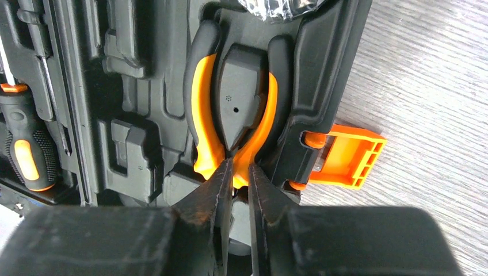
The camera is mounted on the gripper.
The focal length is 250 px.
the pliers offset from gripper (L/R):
0.8 in left
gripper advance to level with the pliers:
1.2 in
